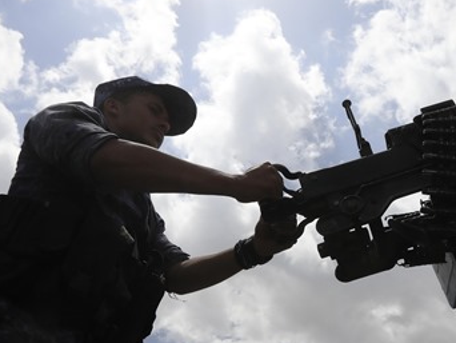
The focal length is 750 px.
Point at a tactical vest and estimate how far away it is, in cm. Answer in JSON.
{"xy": [55, 267], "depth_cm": 133.7}
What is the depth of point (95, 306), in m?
1.373
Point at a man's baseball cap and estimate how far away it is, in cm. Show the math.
Location: (166, 94)
Endpoints: (98, 84), (196, 114)
Span in the image = sqrt((196 - 98)^2 + (114 - 84)^2) = 102 px
Physical span ≈ 25.6 cm
Depth = focal length * physical span / span in the image = 750 * 25.6 / 102 = 188.2 cm
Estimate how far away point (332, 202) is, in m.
1.887
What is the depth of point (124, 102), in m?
1.780
